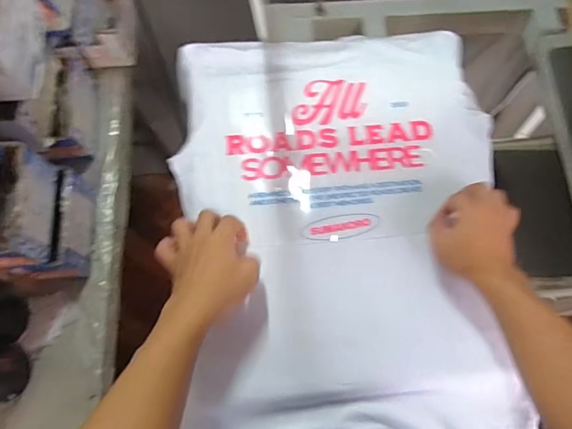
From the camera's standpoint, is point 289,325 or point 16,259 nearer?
point 289,325

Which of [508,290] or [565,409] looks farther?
[508,290]

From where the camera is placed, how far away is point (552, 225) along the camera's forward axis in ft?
2.19

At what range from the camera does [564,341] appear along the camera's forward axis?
0.34 meters

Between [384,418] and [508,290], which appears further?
[384,418]

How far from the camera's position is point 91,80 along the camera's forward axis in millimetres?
823

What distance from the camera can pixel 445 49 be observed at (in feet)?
2.07

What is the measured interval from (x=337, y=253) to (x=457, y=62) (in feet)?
1.16

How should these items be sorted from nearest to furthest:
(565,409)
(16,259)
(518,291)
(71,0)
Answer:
(565,409) → (518,291) → (16,259) → (71,0)

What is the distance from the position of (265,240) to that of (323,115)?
205 millimetres

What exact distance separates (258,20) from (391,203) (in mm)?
358

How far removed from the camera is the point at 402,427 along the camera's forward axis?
45.3 cm

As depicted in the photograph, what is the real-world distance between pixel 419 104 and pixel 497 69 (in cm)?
84.8

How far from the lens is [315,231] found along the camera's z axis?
0.55 m

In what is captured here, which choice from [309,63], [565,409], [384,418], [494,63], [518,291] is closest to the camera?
[565,409]

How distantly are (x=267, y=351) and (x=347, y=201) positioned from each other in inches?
8.82

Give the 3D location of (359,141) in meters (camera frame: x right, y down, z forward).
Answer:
(0.108, -0.102, 0.586)

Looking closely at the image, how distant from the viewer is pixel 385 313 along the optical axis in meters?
0.50

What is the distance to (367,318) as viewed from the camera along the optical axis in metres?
0.51

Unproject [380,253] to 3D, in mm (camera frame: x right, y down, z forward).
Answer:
(127, 52, 523)

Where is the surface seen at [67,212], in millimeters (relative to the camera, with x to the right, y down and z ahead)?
(-318, 2, 662)

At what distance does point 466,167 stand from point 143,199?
94.3 cm

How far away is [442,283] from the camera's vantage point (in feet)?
1.60
